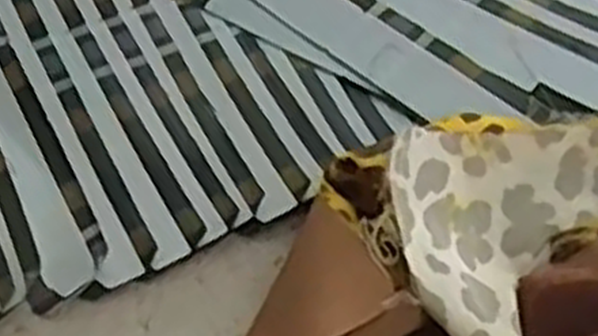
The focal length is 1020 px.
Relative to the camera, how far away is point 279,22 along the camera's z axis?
452 mm

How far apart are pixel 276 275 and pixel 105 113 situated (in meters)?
0.100

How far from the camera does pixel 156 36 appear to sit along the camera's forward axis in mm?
445

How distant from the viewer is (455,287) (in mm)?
362

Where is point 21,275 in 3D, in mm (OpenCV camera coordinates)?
(-101, 39, 367)

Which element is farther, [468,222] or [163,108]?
[163,108]

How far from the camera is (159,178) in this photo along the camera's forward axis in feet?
1.305

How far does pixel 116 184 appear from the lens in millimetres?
404

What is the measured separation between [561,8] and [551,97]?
0.160ft

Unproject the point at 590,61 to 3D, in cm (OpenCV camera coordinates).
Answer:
(12.0, -4.4, 43.5)

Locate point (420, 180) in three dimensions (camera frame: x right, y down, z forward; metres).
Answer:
(0.045, 0.004, 0.385)

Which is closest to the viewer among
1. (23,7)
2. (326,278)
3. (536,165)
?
(326,278)

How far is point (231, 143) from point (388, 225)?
82 millimetres

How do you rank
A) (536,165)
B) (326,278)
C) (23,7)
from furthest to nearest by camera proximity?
(23,7), (536,165), (326,278)

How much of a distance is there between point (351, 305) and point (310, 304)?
0.049 feet

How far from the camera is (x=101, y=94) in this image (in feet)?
1.393

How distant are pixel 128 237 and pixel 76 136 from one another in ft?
0.176

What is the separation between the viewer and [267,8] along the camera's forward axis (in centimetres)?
45.4

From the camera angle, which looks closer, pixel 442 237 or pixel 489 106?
pixel 442 237

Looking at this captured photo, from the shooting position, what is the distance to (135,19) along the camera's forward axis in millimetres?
451

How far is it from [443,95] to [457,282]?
0.298 ft

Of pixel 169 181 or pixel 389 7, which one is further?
pixel 389 7

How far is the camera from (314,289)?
36.1 cm
